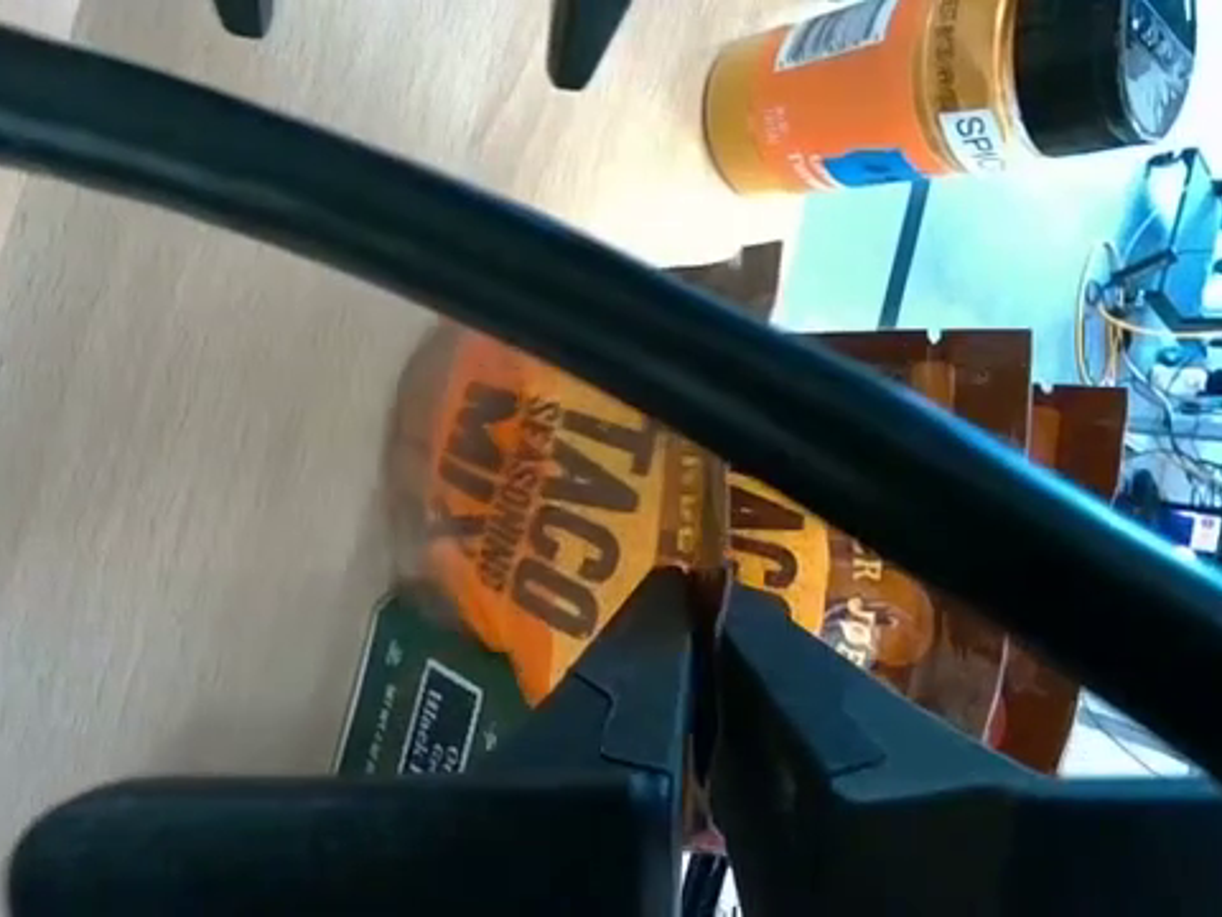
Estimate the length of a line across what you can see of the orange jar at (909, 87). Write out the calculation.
Actual size: about 11.5 cm
Edge pixels: (706, 110), (1192, 57)
Size in the image = sqrt((1192 - 706)^2 + (110 - 57)^2) = 489 px
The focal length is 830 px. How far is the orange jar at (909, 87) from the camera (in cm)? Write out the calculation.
Depth = focal length * actual size / size in the image = 830 * 11.5 / 489 = 19.5 cm
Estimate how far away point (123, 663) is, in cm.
15.9
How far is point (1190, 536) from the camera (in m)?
2.50
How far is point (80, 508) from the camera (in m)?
0.15
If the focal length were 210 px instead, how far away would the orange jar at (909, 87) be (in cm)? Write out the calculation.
Depth = focal length * actual size / size in the image = 210 * 11.5 / 489 = 4.9 cm
